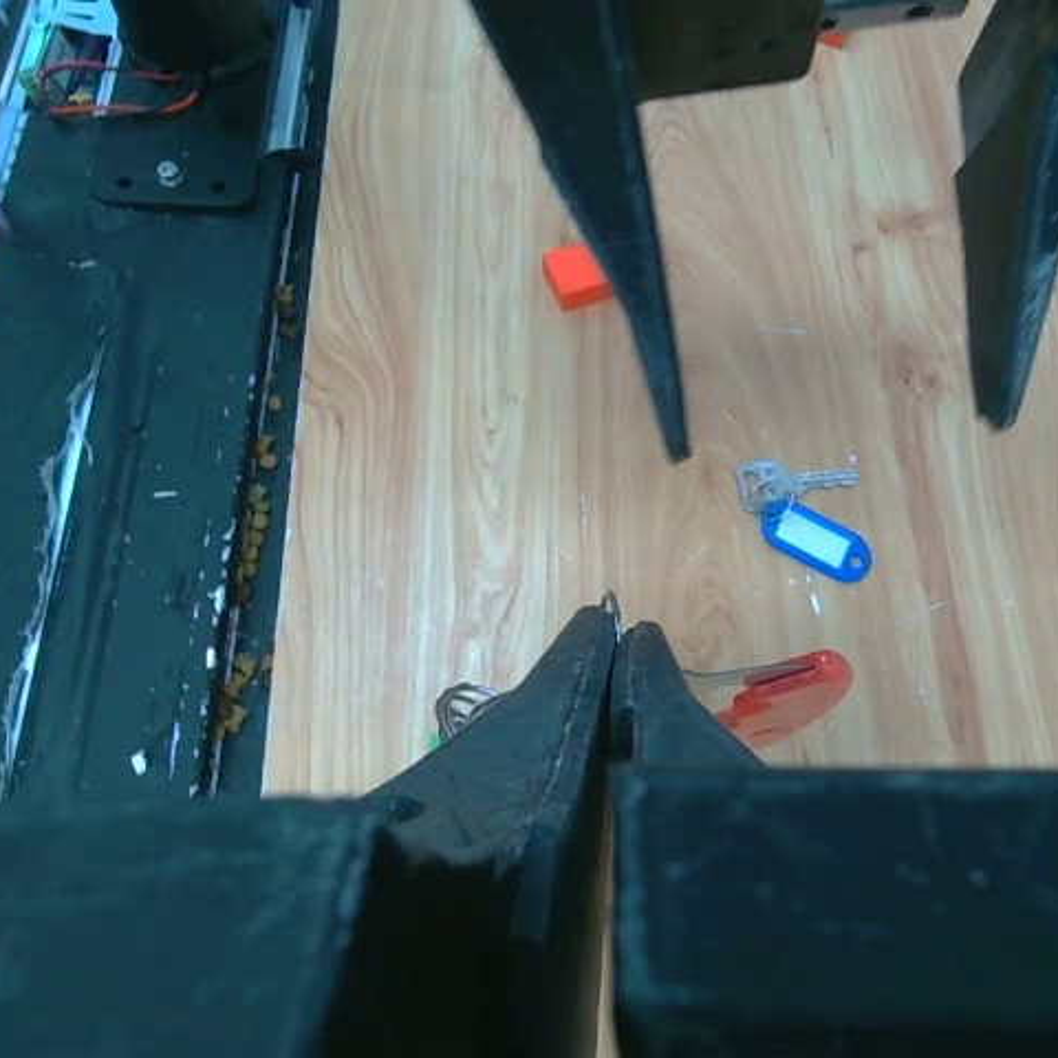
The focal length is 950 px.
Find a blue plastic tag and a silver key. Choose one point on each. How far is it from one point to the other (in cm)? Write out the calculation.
Blue plastic tag: at (818, 541), depth: about 39.3 cm
Silver key: at (772, 486), depth: about 40.3 cm
Difference across the image: about 2.9 cm
Depth difference = 40.3 - 39.3 = 1.0 cm
Straight-line distance = sqrt(difference across the image^2 + depth difference^2) = sqrt(2.9^2 + 1.0^2) = 3.1 cm
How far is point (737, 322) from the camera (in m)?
0.436
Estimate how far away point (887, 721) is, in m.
0.371
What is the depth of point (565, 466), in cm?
39.9
